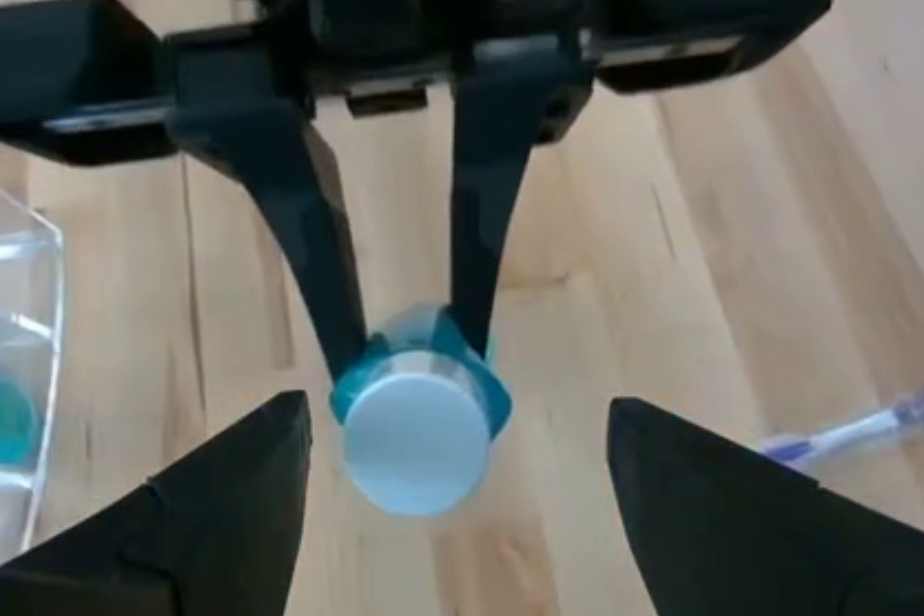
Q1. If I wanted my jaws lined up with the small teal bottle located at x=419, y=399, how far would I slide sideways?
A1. 6 millimetres left.

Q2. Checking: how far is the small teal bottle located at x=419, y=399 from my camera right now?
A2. 107 millimetres.

